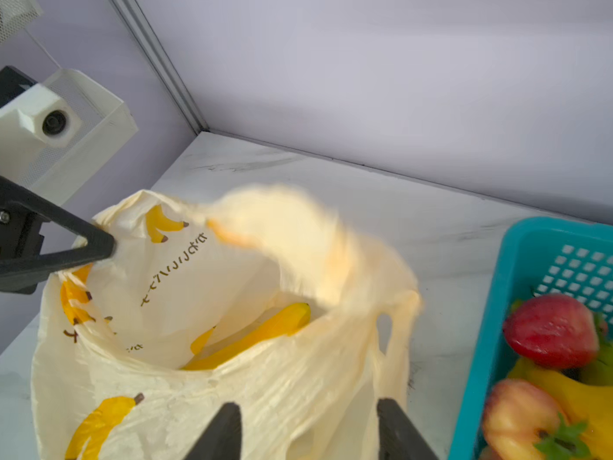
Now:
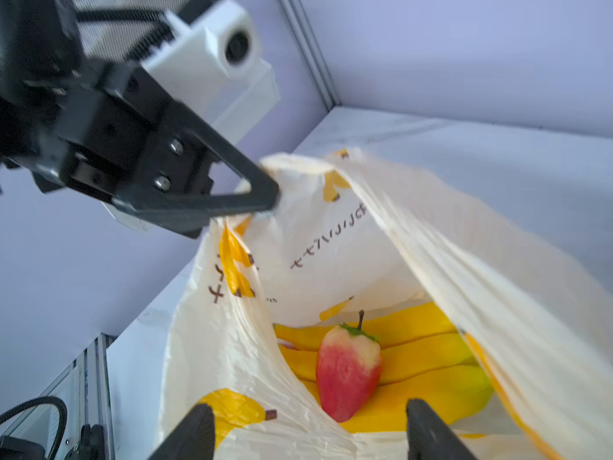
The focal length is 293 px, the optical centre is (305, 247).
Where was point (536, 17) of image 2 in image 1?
[346, 89]
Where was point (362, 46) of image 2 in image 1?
[221, 82]
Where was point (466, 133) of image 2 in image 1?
[314, 167]
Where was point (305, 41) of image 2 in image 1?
[163, 67]
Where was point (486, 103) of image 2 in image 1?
[326, 144]
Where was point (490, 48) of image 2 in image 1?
[321, 105]
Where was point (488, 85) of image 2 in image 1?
[325, 131]
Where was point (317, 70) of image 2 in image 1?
[180, 95]
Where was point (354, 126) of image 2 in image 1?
[222, 153]
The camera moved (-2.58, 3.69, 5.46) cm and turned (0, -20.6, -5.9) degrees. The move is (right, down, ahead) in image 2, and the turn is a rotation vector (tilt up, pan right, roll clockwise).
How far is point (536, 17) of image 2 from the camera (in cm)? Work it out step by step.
Same point in image 1: (346, 89)
Lens distortion: small, but non-square pixels can throw off triangulation
Depth: about 32.1 cm
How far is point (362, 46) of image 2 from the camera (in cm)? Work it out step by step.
Same point in image 1: (221, 82)
Lens distortion: small, but non-square pixels can throw off triangulation
Depth: about 53.3 cm
